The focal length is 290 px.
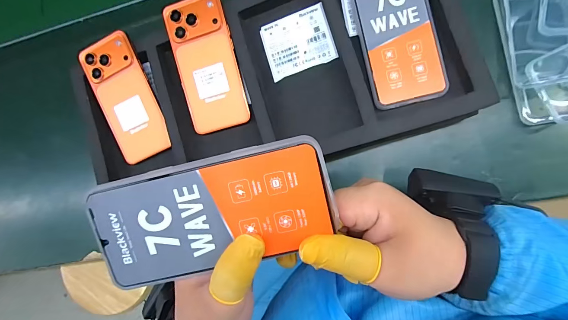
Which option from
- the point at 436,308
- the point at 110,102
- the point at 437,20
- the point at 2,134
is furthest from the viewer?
the point at 2,134

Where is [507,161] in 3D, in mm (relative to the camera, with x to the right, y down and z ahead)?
(266, 2, 350)

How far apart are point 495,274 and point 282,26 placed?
336mm

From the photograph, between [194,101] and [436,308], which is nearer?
[436,308]

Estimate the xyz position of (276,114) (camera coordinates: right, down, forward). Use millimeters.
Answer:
(-9, -55, 360)

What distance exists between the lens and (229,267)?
192 mm

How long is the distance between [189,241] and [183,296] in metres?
0.048

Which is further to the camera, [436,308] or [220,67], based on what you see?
[220,67]

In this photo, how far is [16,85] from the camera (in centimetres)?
65.4

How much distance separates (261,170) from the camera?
7.74 inches

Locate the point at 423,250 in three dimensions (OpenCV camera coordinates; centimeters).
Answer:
(9.4, 6.1, 19.7)

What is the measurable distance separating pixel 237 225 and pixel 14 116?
0.747 metres

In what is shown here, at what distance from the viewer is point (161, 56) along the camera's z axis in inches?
15.33

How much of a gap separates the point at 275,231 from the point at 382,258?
72mm

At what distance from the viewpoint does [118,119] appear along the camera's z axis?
1.297ft

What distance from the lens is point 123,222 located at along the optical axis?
20.5 centimetres

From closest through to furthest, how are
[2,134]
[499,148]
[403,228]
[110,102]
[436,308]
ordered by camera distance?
[403,228], [436,308], [499,148], [110,102], [2,134]

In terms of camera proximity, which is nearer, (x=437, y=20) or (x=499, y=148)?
(x=437, y=20)

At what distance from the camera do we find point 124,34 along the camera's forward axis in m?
0.383

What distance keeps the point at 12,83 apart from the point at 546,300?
932mm

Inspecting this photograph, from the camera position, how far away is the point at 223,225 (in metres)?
0.203

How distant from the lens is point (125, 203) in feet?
0.668

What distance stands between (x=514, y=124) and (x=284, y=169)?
32.1 cm
